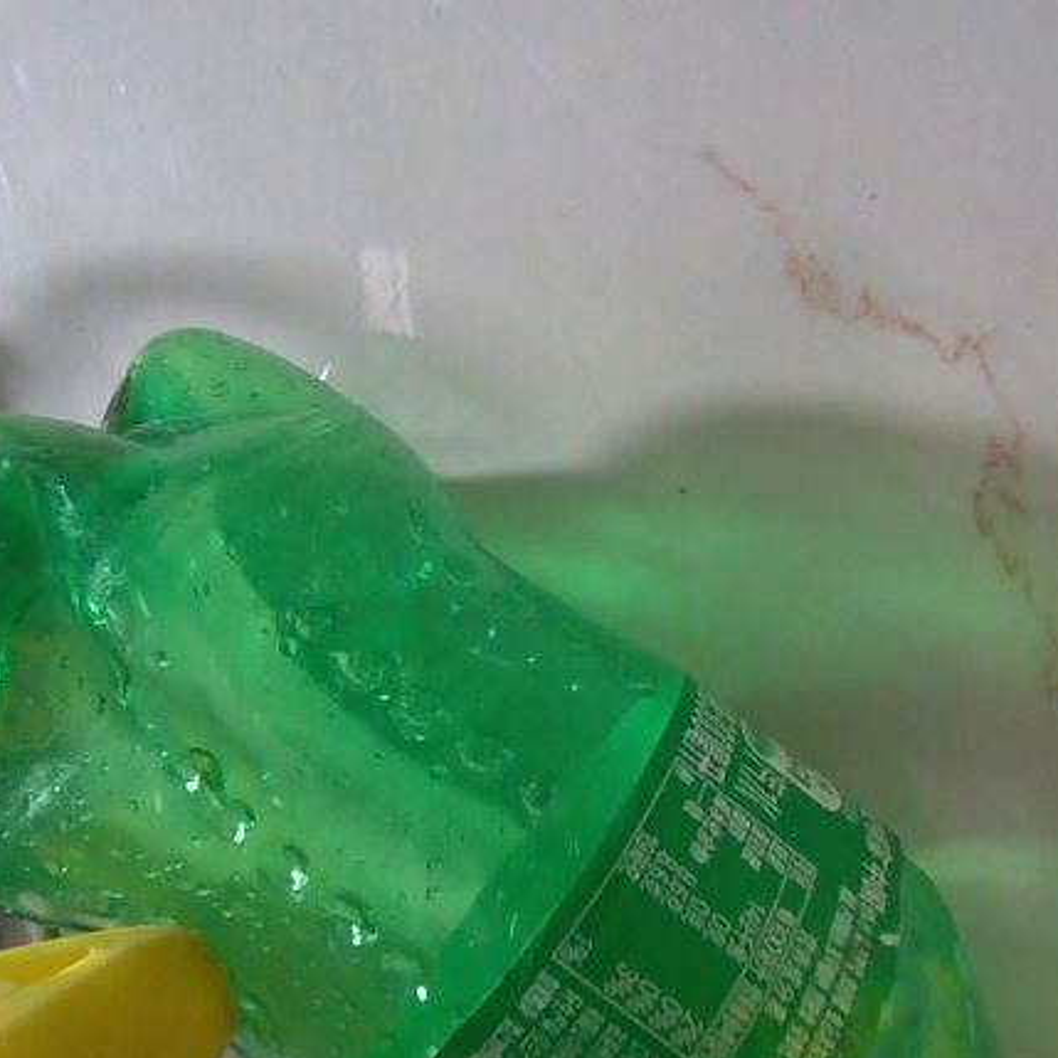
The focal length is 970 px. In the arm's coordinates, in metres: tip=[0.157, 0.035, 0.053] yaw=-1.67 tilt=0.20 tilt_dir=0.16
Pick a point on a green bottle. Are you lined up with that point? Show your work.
Green bottle: pixel (440, 839)
Going straight down, the gripper lands at: (678, 951)
Gap right in the image ≈ -0.018 m
Gap up in the image ≈ 0.019 m
Image right, in the arm's axes = (cos(yaw), sin(yaw)) = (cos(-1.67), sin(-1.67)) = (-0.099, -0.995)
Image up, in the arm's axes = (-sin(yaw), cos(yaw)) = (0.995, -0.099)
Move = gap right × image right + gap up × image up = -0.018 × (-0.099, -0.995) + 0.019 × (0.995, -0.099) = (0.021, 0.016) m
Goal = tip + move = (0.157, 0.035) + (0.021, 0.016) = (0.178, 0.051) m
Length of the move = √(0.021² + 0.016²) = 0.026 m
Lined up (within 0.02 m)? 0.026 ≥ 0.02, so no
